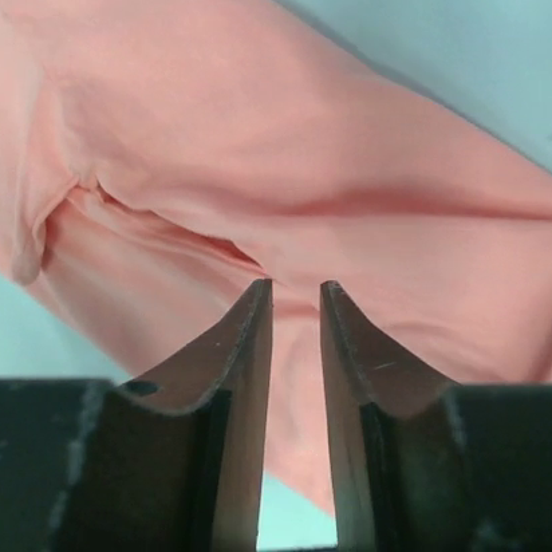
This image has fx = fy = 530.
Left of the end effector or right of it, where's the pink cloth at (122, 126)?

left

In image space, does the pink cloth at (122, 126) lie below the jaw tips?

no

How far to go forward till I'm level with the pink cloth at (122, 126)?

0.10 meters

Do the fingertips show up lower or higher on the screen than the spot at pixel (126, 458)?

higher

